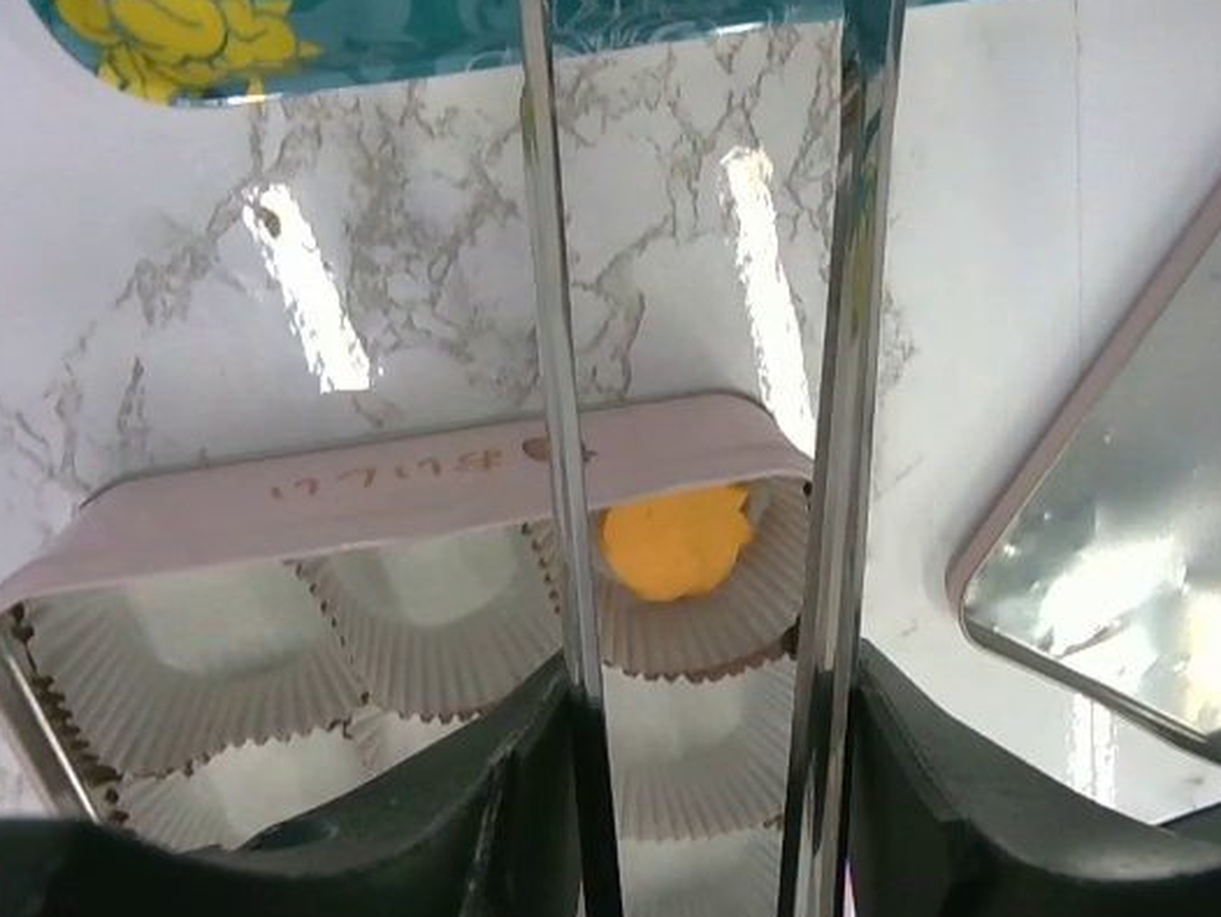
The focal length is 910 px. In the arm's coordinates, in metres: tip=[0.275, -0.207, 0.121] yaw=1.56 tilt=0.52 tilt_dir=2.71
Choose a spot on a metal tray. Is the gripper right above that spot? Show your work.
Metal tray: pixel (1217, 532)
Going straight down, the gripper lands at: (635, 486)
Error right in the picture ≈ 0.201 m
Error up in the picture ≈ -0.042 m
Picture right, in the arm's axes = (cos(yaw), sin(yaw)) = (cos(1.56), sin(1.56)) = (0.011, 1.000)
Picture up, in the arm's axes = (-sin(yaw), cos(yaw)) = (-1.000, 0.011)
Move = error right * picture right + error up * picture up = 0.201 * (0.011, 1.000) + (-0.042) * (-1.000, 0.011) = (0.044, 0.201) m
Target = tip + move = (0.275, -0.207) + (0.044, 0.201) = (0.319, -0.006) m
Length of the move = sqrt(0.044^2 + 0.201^2) = 0.206 m
Lined up (within 0.02 m)? 0.206 >= 0.02, so no
